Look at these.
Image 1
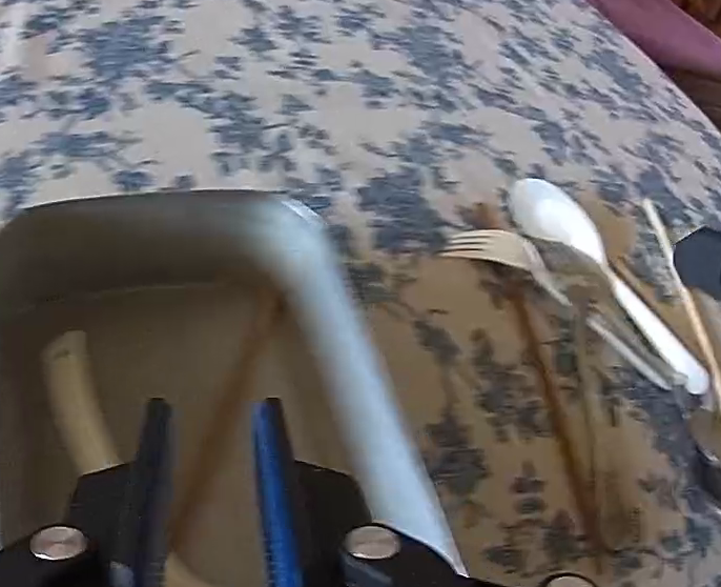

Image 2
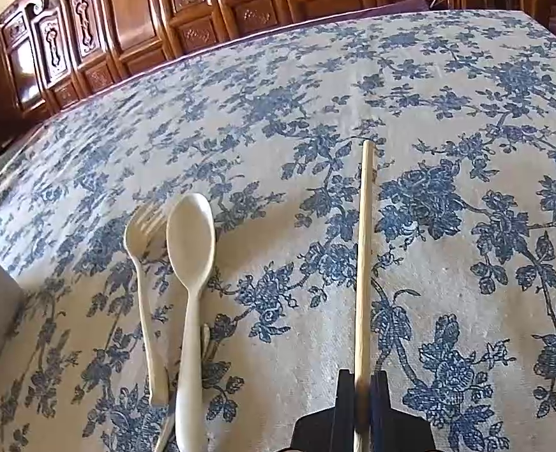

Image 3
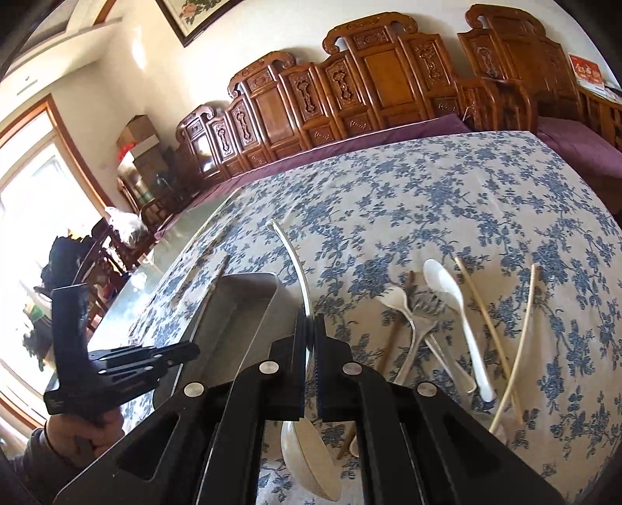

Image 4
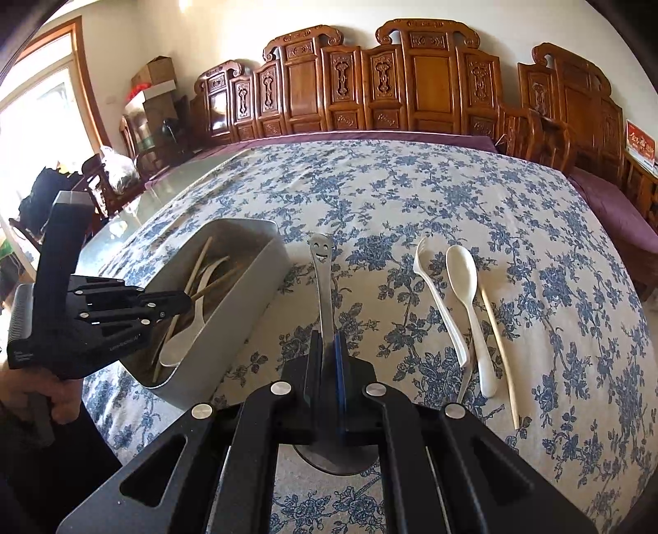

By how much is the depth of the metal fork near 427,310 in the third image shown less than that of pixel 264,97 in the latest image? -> 41.0 inches
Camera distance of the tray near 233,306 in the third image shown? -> 13.3 inches
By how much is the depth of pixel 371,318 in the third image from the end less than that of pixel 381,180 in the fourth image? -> 10.1 inches
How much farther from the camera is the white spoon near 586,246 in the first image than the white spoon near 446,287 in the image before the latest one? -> 5.6 inches
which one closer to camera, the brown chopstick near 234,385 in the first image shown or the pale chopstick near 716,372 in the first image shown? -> The brown chopstick
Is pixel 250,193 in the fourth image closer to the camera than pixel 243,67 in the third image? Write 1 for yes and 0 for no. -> 1
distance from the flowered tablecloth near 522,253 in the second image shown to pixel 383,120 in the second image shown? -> 6.2 inches
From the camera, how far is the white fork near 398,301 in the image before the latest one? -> 8.7 inches
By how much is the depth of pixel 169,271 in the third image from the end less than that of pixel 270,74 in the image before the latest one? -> 33.5 inches
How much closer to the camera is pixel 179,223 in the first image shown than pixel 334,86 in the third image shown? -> 30.9 inches
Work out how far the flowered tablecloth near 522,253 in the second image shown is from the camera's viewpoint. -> 6.3 inches
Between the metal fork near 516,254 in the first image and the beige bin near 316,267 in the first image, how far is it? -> 4.9 inches
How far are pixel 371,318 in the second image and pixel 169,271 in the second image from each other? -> 5.1 inches
